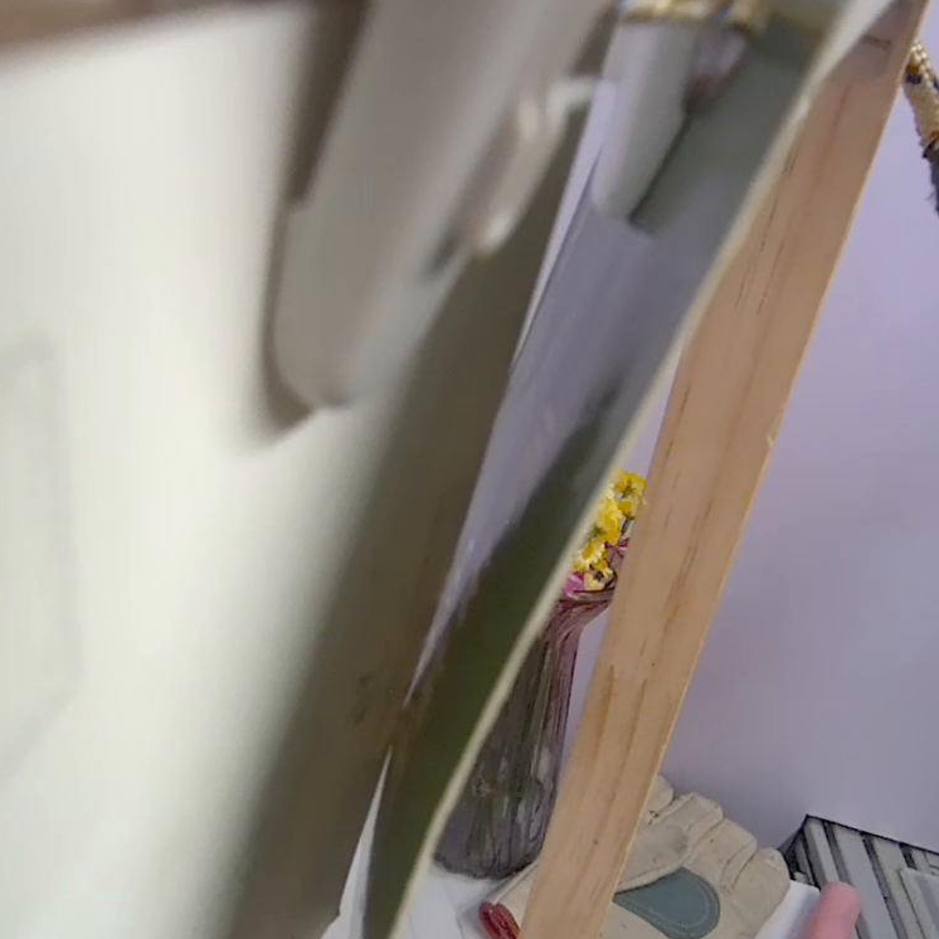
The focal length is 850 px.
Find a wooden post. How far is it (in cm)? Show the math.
Position in the image: (742, 360)
Edges: (628, 551), (723, 584)
Apparent size = √((723 − 628)² + (584 − 551)²) = 101 px
Real size ≈ 2.7 cm
Depth = focal length × real size / apparent size = 850 × 2.7 / 101 = 22.7 cm
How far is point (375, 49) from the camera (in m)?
0.049
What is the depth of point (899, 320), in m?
0.519
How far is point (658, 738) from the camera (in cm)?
26.4
